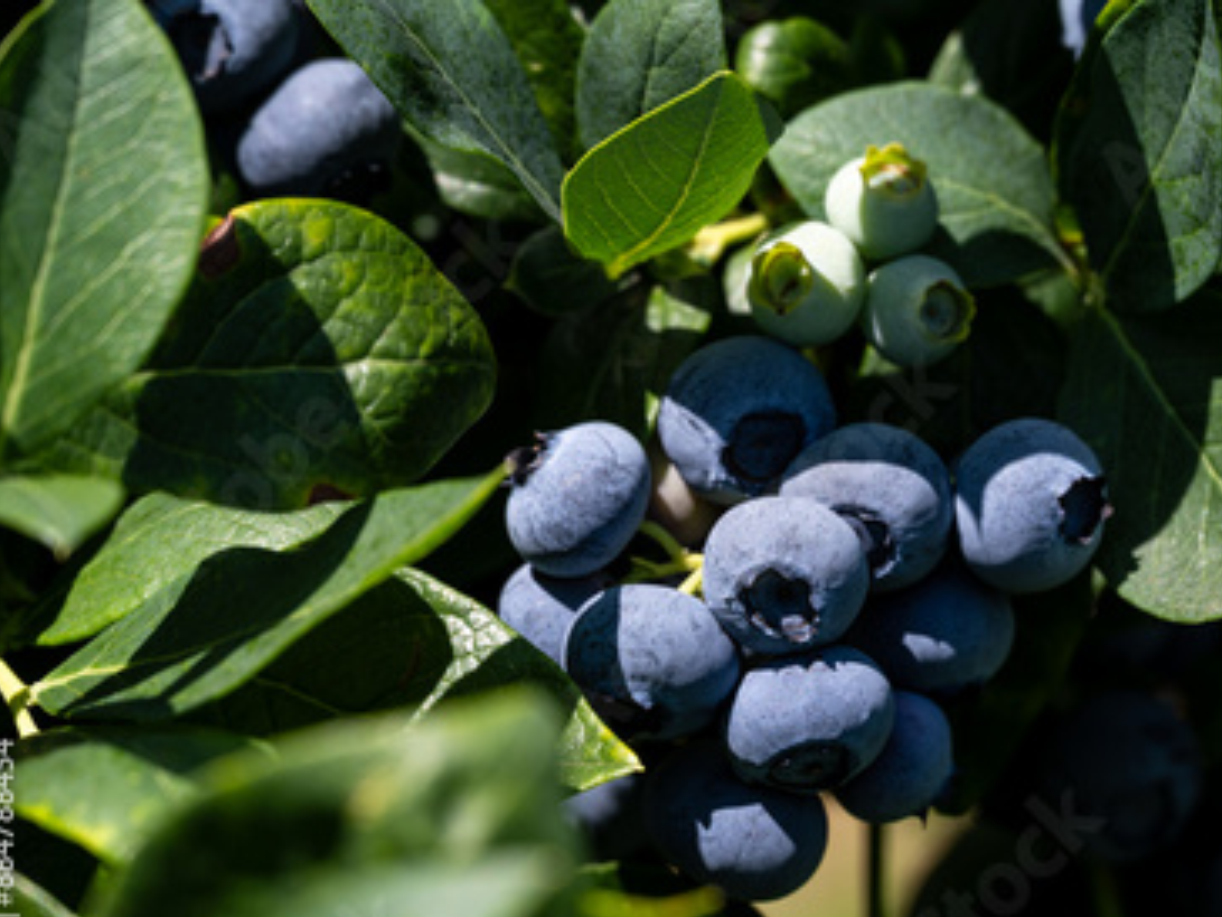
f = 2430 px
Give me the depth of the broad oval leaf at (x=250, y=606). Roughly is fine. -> It's about 8 inches away.
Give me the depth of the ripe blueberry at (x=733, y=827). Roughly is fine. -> It's about 9 inches away.
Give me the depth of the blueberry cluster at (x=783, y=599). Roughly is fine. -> It's about 8 inches away.
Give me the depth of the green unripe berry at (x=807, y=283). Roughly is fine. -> It's about 9 inches away.
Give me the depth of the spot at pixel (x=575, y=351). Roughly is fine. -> It's about 9 inches away.
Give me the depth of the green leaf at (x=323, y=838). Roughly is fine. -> It's about 6 inches away.
